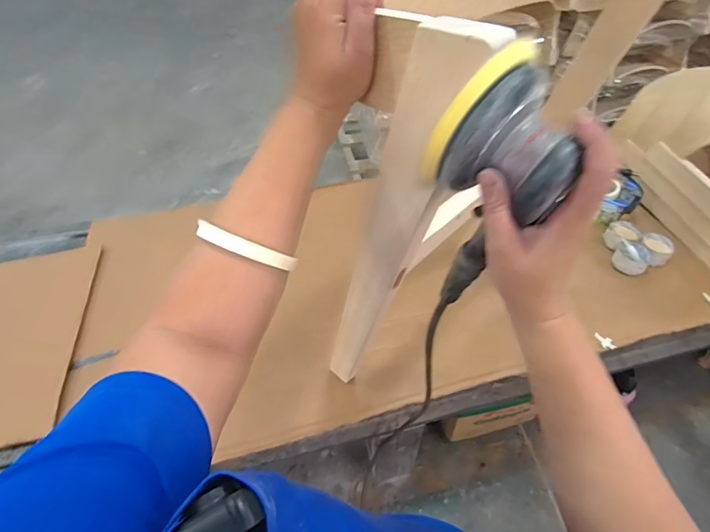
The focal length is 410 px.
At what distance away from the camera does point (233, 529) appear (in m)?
0.22

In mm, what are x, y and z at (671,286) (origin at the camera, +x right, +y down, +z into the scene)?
(803, 51, 987)

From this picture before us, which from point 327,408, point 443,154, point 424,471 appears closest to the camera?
point 443,154

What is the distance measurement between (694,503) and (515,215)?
5.229ft

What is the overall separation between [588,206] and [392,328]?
2.245 feet

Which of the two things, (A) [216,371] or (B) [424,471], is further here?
(B) [424,471]

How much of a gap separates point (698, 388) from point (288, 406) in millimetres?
1615

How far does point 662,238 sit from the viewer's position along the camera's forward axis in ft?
3.37

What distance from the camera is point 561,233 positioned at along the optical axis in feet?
0.87

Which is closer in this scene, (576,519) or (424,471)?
(576,519)

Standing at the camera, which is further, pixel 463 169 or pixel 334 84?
pixel 334 84

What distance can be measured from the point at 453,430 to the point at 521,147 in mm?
1266

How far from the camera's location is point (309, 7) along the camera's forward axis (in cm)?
30.3

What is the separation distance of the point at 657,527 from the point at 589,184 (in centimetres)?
24.7

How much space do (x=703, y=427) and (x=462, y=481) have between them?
907mm

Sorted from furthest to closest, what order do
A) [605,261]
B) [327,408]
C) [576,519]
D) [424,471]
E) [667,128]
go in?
[424,471]
[667,128]
[605,261]
[327,408]
[576,519]

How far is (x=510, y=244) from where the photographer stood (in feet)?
0.90

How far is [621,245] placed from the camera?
3.415 ft

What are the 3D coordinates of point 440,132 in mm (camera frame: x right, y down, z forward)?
(54, -84, 257)

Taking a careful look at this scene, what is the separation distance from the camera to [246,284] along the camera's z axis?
348 mm

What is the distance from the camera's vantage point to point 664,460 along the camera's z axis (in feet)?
4.37

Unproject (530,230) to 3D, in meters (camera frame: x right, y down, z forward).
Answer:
(0.121, -0.025, 0.276)

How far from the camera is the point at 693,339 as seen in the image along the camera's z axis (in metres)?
1.10
